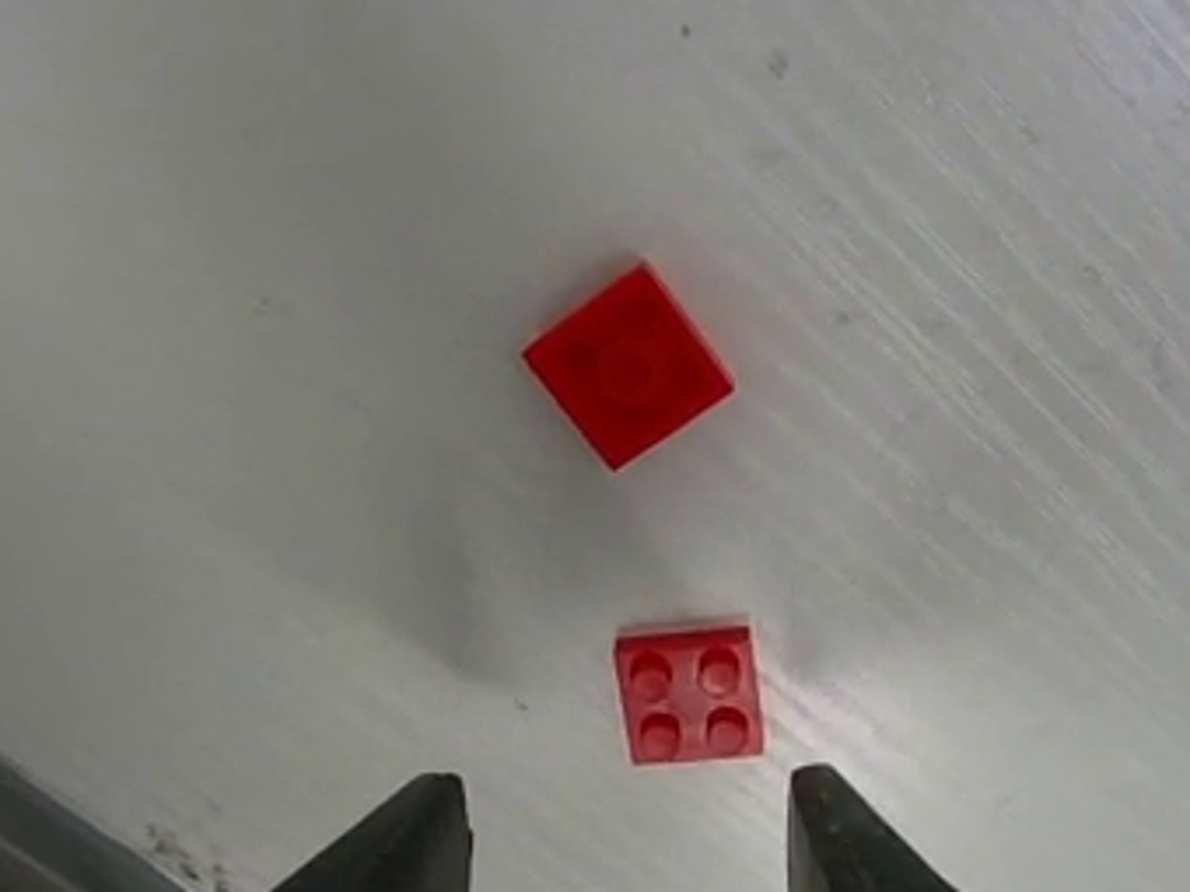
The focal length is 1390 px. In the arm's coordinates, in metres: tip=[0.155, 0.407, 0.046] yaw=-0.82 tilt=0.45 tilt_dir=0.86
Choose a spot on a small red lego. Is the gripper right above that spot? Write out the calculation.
Small red lego: at (624, 365)
Going straight down, the gripper lands at: (637, 730)
Offset right in the picture ≈ 0.000 m
Offset up in the picture ≈ 0.044 m
Picture right, in the arm's axes = (cos(yaw), sin(yaw)) = (cos(-0.82), sin(-0.82)) = (0.682, -0.731)
Picture up, in the arm's axes = (-sin(yaw), cos(yaw)) = (0.731, 0.682)
Move = offset right × picture right + offset up × picture up = 0.000 × (0.682, -0.731) + 0.044 × (0.731, 0.682) = (0.032, 0.030) m
Target = tip + move = (0.155, 0.407) + (0.032, 0.030) = (0.187, 0.437) m
Distance to move = √(0.032² + 0.030²) = 0.044 m
Lined up (within 0.02 m)? 0.044 ≥ 0.02, so no
